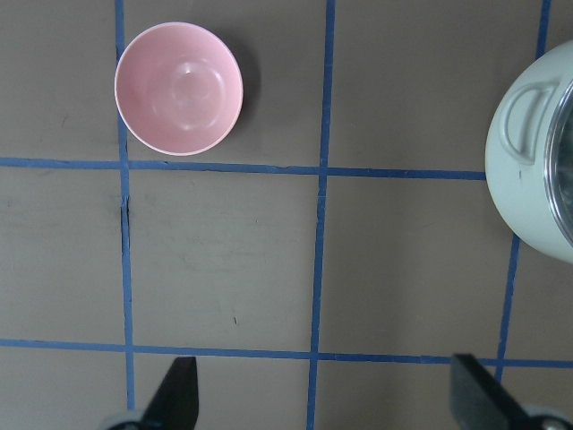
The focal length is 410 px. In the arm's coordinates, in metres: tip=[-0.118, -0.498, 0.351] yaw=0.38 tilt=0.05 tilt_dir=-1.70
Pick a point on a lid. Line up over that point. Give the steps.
Lid: pixel (558, 185)
Where the gripper would land: (306, 220)
Error right in the picture ≈ 0.224 m
Error up in the picture ≈ 0.052 m
Picture right, in the arm's axes = (cos(yaw), sin(yaw)) = (cos(0.38), sin(0.38)) = (0.929, 0.371)
Picture up, in the arm's axes = (-sin(yaw), cos(yaw)) = (-0.371, 0.929)
Move = error right × picture right + error up × picture up = 0.224 × (0.929, 0.371) + 0.052 × (-0.371, 0.929) = (0.189, 0.131) m
Goal = tip + move = (-0.118, -0.498) + (0.189, 0.131) = (0.071, -0.367) m
Length of the move = √(0.189² + 0.131²) = 0.230 m
Lined up before the move (within 0.02 m)? 0.230 ≥ 0.02, so no
